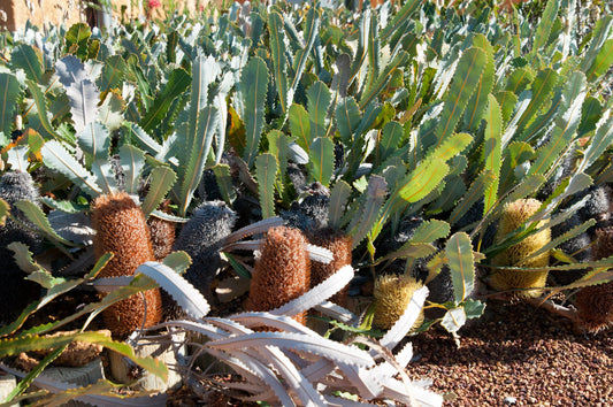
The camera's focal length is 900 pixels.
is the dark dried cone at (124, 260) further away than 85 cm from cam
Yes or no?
Yes.

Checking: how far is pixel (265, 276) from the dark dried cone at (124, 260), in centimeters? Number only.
17.2

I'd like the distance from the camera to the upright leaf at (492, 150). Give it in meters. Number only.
1.298

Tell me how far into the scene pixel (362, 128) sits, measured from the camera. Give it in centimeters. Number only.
137.3

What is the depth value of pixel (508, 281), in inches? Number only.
51.9

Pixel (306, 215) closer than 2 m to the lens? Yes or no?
Yes.

